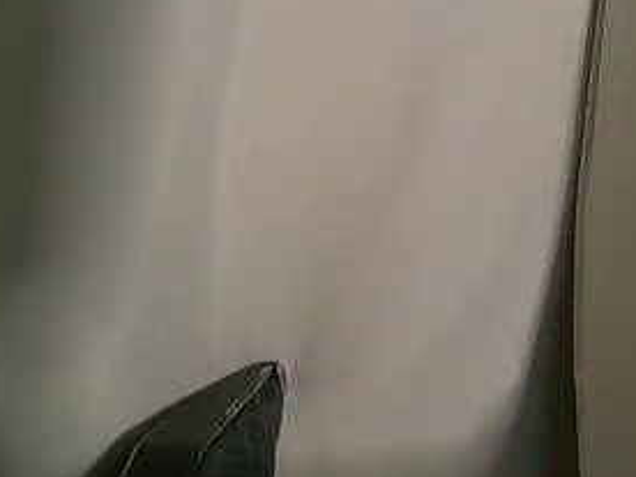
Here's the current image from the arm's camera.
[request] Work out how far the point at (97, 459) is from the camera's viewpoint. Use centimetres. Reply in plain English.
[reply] The range from the camera to the point at (97, 459) is 9.1 cm.
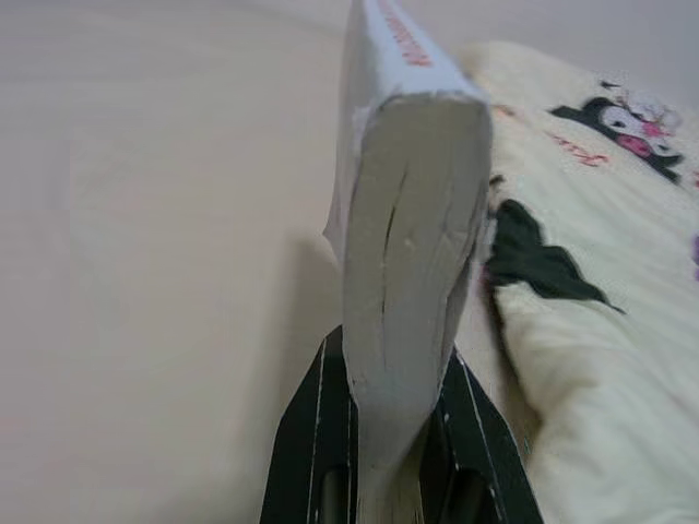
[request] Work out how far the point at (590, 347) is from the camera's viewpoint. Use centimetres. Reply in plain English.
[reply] The range from the camera to the point at (590, 347) is 29.3 cm.
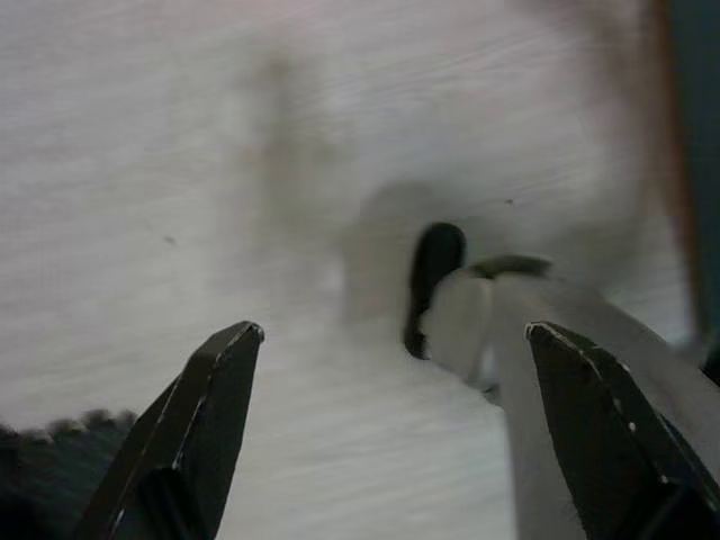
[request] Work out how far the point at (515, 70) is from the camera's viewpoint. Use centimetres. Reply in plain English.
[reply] The range from the camera to the point at (515, 70) is 58.2 cm.
